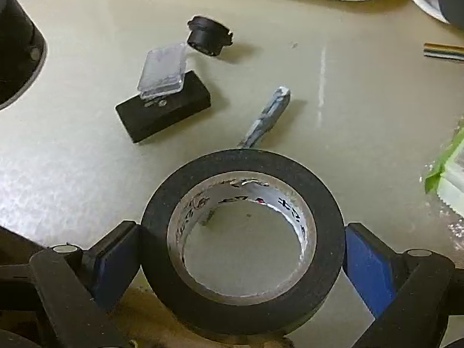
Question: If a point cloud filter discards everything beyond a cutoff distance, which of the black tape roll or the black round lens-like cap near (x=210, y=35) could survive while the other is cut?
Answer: the black tape roll

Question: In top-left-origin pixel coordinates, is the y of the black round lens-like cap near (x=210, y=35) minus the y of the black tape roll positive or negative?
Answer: negative

